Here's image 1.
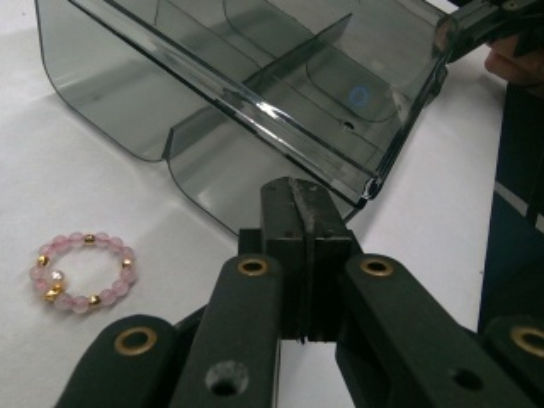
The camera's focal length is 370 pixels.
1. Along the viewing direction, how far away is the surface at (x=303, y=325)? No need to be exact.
0.08m.
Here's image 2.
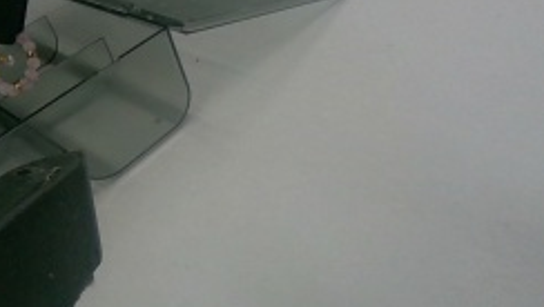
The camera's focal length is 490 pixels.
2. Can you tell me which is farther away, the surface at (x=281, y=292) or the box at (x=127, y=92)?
The box at (x=127, y=92).
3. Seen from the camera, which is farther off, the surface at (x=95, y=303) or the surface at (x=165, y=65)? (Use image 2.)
The surface at (x=165, y=65).
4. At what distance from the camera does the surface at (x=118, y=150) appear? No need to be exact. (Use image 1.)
0.14m.
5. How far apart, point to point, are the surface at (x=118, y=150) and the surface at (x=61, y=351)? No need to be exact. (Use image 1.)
0.07m.
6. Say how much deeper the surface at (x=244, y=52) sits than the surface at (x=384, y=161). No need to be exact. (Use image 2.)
0.08m.
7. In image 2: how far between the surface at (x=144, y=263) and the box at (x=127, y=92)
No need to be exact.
0.07m.
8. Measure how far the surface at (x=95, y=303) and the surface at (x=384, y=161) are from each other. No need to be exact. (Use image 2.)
0.11m.
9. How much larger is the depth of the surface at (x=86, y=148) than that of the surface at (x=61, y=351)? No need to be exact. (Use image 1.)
0.04m.
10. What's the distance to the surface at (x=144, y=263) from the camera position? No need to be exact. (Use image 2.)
0.17m.
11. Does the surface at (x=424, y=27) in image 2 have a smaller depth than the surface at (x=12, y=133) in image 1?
No.
